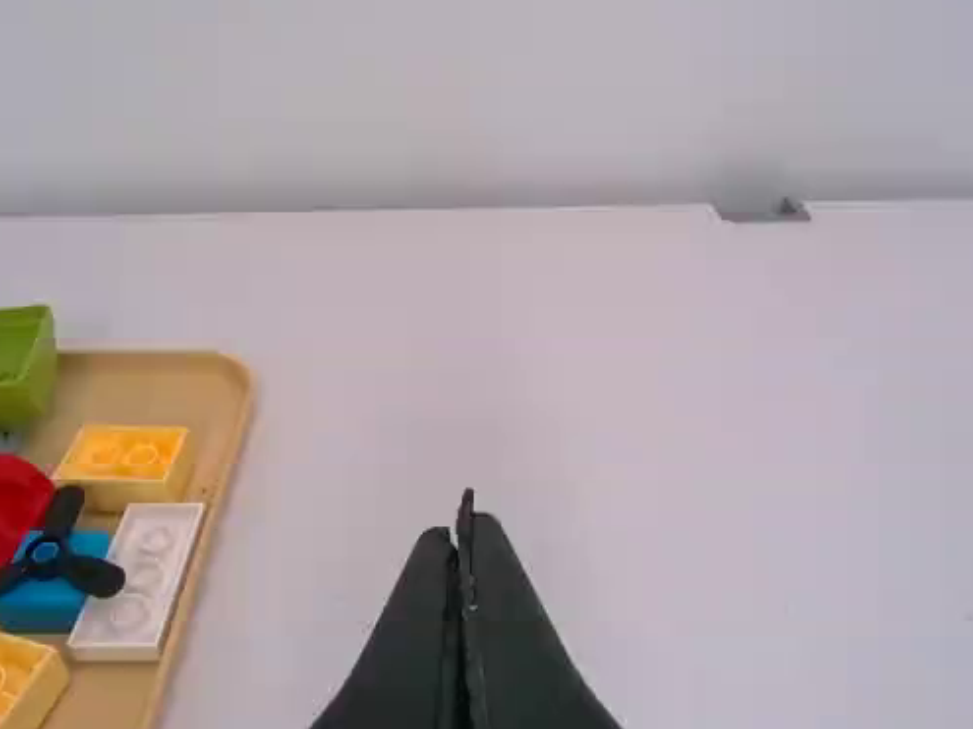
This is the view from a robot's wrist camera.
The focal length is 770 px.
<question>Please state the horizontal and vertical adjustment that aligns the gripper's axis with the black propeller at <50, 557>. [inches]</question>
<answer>5.8 left, 5.5 down</answer>
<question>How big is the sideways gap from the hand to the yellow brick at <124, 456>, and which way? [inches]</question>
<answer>5.6 left</answer>
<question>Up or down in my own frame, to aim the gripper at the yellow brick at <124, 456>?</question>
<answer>down</answer>
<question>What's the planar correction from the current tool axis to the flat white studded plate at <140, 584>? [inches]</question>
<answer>4.7 left, 6.1 down</answer>
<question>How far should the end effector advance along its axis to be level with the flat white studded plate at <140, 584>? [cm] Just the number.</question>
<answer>13.7</answer>
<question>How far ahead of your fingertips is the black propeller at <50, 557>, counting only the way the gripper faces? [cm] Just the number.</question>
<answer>13.5</answer>
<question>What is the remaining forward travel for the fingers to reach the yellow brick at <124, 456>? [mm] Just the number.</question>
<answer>191</answer>
